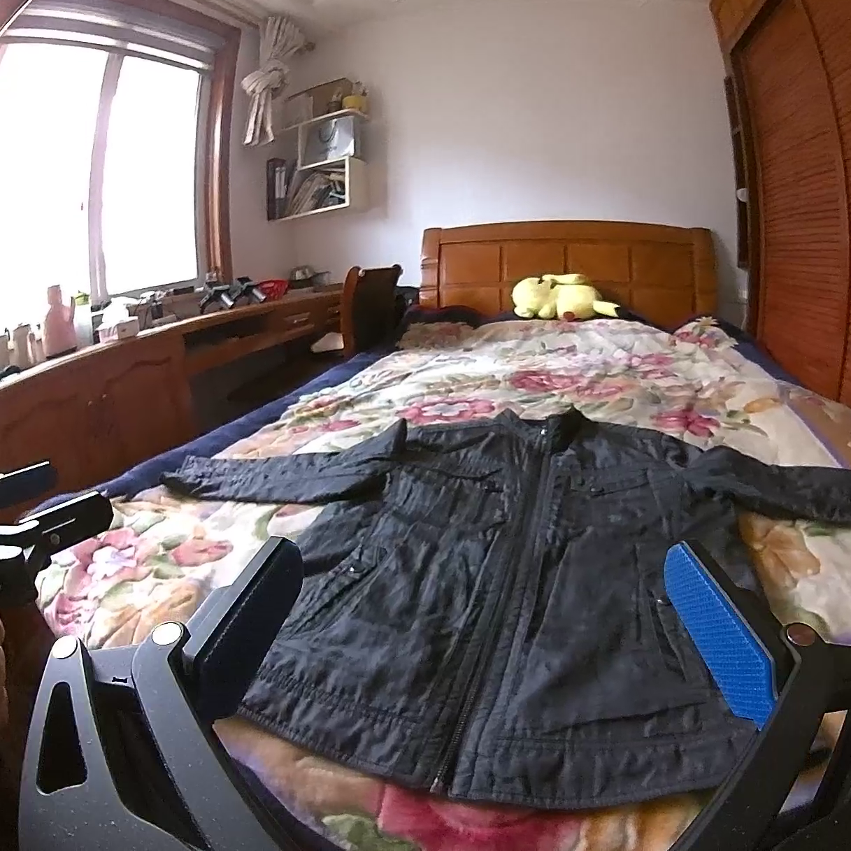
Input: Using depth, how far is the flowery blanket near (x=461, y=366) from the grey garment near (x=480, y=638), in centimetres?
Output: It comes to 107.6 cm.
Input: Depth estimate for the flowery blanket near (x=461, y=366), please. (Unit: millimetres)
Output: Somewhere near 1341 mm.
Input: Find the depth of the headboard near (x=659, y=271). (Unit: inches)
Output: 71.7 in.
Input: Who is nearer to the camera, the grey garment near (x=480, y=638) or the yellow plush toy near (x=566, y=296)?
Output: That would be the grey garment.
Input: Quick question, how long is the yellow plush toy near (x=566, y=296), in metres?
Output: About 0.371 m, I think.
